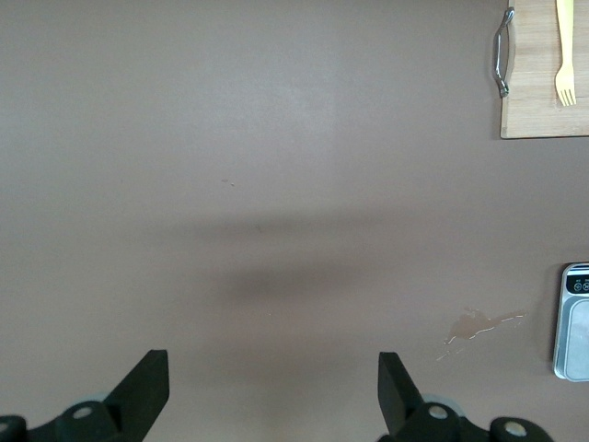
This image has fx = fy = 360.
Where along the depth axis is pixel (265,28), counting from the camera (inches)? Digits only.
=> 19.3
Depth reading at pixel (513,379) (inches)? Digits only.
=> 24.5
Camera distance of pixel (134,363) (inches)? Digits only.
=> 23.2
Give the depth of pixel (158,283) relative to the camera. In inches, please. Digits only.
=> 22.1
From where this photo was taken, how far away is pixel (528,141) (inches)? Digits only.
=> 21.1
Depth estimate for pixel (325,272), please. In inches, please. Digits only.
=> 22.3
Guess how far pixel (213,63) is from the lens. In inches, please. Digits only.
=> 19.6
